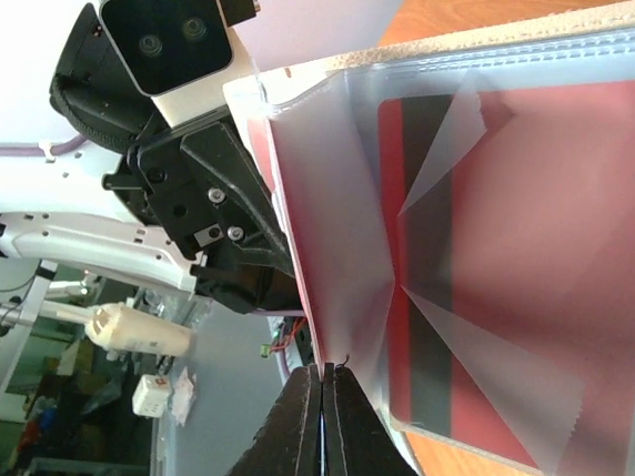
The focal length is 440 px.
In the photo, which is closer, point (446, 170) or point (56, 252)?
point (446, 170)

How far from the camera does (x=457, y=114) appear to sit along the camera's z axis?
0.290 feet

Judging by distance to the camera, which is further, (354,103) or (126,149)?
(126,149)

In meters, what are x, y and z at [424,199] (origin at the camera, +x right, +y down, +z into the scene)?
(0.025, -0.009, 0.100)

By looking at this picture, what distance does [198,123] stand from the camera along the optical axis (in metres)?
0.19

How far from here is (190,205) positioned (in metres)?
0.21

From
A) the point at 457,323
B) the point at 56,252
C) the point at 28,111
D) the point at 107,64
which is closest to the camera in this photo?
the point at 457,323

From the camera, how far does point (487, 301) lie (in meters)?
0.10

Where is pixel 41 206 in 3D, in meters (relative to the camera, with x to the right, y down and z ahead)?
(-0.230, -0.026, 0.361)

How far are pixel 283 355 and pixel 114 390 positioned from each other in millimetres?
5286

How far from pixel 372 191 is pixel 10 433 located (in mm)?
5924

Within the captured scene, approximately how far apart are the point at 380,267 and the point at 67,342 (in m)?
6.70

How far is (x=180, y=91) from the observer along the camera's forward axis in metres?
0.18

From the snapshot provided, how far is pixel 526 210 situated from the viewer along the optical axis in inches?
3.49

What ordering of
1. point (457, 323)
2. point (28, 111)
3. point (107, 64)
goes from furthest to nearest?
point (28, 111), point (107, 64), point (457, 323)

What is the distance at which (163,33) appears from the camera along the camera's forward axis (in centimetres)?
16.2

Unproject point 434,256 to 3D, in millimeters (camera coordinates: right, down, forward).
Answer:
(28, 4, 104)

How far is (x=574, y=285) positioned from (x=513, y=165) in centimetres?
2.8

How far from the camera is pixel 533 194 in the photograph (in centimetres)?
8.7

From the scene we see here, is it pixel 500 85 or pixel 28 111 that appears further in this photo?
pixel 28 111

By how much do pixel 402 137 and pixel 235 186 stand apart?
8.4 centimetres

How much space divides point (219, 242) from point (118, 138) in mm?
109

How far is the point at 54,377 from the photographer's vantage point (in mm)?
5310
